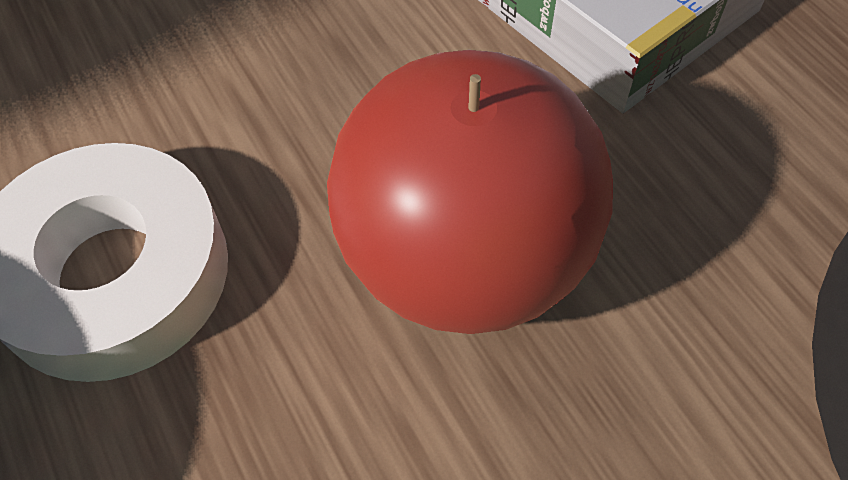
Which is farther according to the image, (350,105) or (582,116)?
(350,105)

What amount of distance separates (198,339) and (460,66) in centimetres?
11.1

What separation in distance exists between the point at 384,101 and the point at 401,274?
4.3 cm

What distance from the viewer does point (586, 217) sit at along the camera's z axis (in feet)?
0.655

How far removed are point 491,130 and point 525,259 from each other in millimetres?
31

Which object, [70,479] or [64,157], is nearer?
[70,479]

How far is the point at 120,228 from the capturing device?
0.263 metres

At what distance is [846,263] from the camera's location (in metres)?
0.228

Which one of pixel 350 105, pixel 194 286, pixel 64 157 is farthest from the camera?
pixel 350 105

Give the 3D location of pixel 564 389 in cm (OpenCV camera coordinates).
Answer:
(4.0, 4.2, 23.3)

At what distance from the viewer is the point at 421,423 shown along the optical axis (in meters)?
0.229

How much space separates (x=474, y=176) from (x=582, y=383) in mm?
79

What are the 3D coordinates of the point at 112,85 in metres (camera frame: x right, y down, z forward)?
(-0.111, -0.055, 0.294)

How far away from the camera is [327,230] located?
0.261 m

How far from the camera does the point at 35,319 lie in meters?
0.226

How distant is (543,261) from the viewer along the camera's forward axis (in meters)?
0.196

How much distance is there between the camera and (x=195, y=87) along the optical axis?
0.961 ft

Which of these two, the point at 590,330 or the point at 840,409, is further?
the point at 590,330

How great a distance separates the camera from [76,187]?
0.248 meters

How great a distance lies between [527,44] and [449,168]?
0.421 feet

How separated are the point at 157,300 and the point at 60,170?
5.8cm

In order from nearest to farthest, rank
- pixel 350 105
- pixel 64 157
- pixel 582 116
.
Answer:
pixel 582 116, pixel 64 157, pixel 350 105

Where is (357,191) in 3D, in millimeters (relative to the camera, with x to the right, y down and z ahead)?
(-16, -12, 200)
